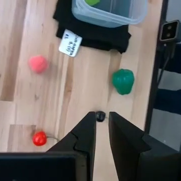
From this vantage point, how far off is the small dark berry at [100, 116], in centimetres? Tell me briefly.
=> 34.8 centimetres or so.
